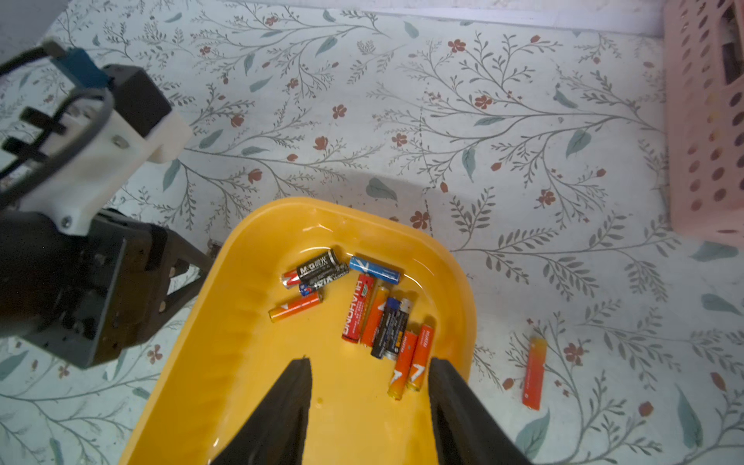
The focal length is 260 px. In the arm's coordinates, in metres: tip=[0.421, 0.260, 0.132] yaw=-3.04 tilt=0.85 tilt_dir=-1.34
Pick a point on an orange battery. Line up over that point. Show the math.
Orange battery: at (535, 372)
Going straight down, the gripper lands at: (390, 357)
Error right in the image ≈ 0.100 m
Error up in the image ≈ -0.008 m
Image right, in the arm's axes = (cos(yaw), sin(yaw)) = (cos(-3.04), sin(-3.04)) = (-0.995, -0.101)
Image up, in the arm's axes = (-sin(yaw), cos(yaw)) = (0.101, -0.995)
Move = error right × image right + error up × image up = 0.100 × (-0.995, -0.101) + (-0.008) × (0.101, -0.995) = (-0.100, -0.002) m
New position = tip + move = (0.421, 0.260) + (-0.100, -0.002) = (0.321, 0.258) m
Distance to move = √((-0.100)² + (-0.002)²) = 0.100 m
Already lined up (within 0.02 m)? 0.100 ≥ 0.02, so no
